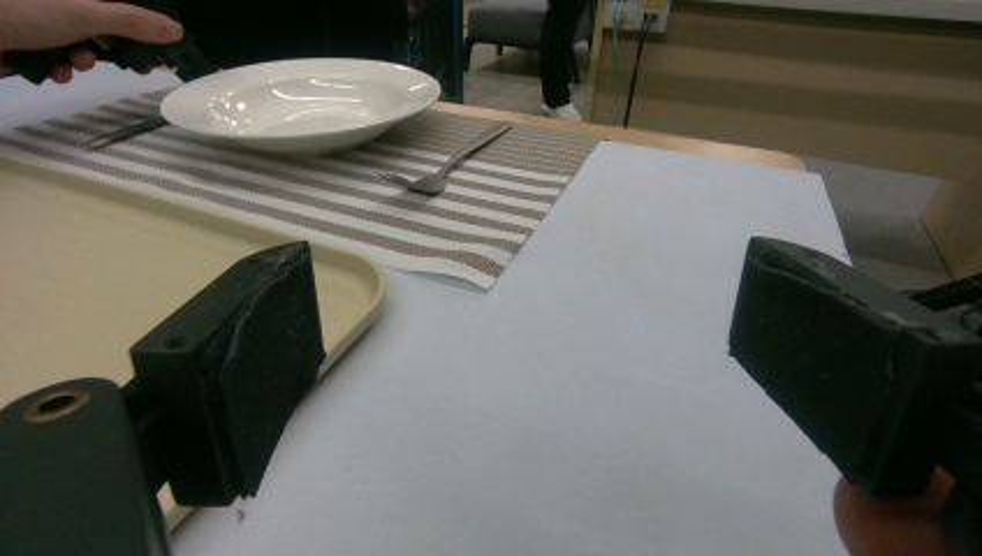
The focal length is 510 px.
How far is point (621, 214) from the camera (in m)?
0.322
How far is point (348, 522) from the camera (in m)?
0.155
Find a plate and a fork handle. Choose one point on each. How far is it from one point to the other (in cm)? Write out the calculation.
Plate: at (297, 107), depth: about 45.7 cm
Fork handle: at (499, 128), depth: about 44.4 cm
Offset in the image plane: about 18.5 cm
Depth offset = 45.7 - 44.4 = 1.3 cm
Total distance = sqrt(offset in the image plane^2 + depth offset^2) = sqrt(18.5^2 + 1.3^2) = 18.5 cm
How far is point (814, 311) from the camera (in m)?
0.077
